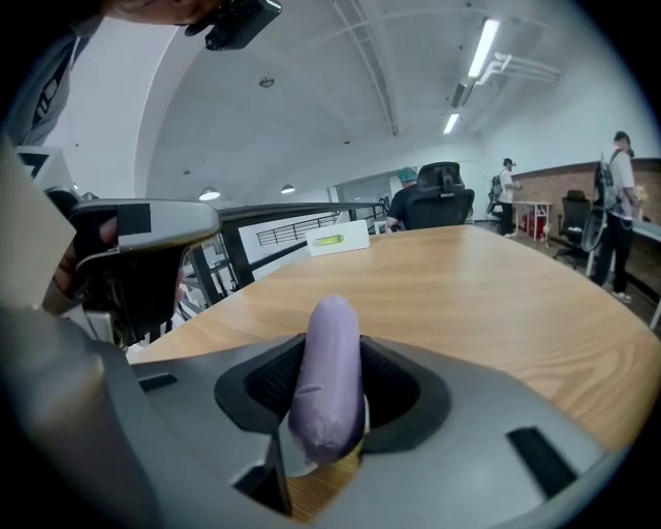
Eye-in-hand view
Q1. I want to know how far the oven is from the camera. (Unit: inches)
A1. Not in this picture

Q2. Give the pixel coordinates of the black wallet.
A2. Not found

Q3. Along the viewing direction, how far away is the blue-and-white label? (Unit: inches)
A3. Can't see any blue-and-white label

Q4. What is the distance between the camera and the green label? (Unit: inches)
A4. 23.2 inches

